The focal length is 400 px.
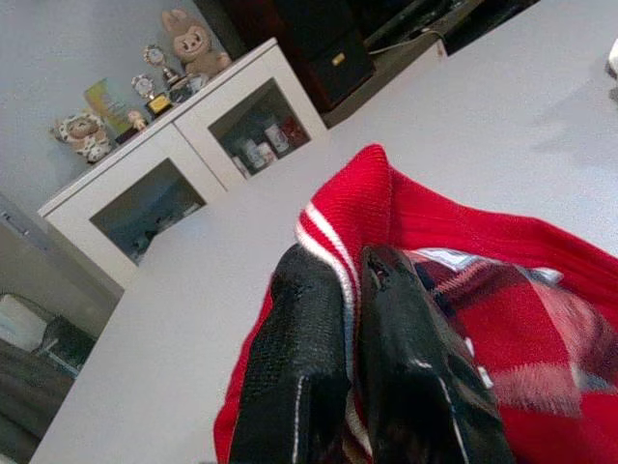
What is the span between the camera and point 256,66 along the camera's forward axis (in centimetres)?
111.2

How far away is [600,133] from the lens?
0.354 m

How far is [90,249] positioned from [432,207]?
41.31 inches

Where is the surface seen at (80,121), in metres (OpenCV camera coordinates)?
(-0.739, -0.354, 1.229)

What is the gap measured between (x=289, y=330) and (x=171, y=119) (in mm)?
1078

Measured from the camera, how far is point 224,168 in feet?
3.674

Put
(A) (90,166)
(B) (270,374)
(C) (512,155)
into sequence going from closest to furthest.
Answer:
(B) (270,374), (C) (512,155), (A) (90,166)

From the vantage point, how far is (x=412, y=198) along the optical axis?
12.6 centimetres

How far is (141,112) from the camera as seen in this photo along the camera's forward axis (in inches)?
51.03

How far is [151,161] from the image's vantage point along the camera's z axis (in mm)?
1018

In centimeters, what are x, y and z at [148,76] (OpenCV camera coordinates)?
(-55.8, -52.8, 131.3)

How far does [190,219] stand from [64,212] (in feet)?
1.106

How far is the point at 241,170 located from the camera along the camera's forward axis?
1.213m

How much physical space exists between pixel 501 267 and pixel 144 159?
1048mm

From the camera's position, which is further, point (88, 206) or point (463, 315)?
point (88, 206)

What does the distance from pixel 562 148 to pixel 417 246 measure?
331 millimetres

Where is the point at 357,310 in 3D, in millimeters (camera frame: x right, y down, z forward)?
(9, 15, 75)

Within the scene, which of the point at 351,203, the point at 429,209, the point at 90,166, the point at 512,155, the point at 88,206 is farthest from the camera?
the point at 90,166

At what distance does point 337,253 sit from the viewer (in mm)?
77

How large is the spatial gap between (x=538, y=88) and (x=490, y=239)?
44.3cm

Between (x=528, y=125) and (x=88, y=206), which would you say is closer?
(x=528, y=125)

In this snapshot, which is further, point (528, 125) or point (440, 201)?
point (528, 125)

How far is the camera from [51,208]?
92.7 centimetres
